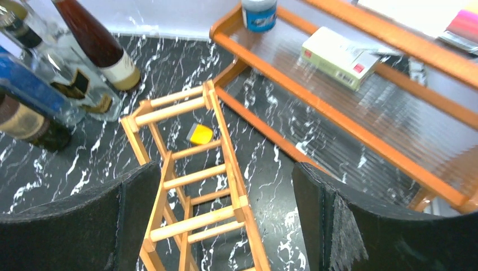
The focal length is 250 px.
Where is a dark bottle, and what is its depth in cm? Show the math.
Pixel: (25, 125)
Opposite edges: (22, 139), (36, 112)
Size in the image = √((36 − 22)² + (139 − 112)²) = 30 px
Actual size ≈ 6.3 cm
Distance = focal length × actual size ÷ size in the image = 250 × 6.3 ÷ 30 = 52.5 cm
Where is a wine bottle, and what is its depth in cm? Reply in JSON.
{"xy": [23, 84], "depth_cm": 54.2}
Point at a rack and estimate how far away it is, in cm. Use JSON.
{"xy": [440, 166], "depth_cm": 34.6}
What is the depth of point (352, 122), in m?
0.374
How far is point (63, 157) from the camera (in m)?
0.581
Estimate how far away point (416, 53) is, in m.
0.253
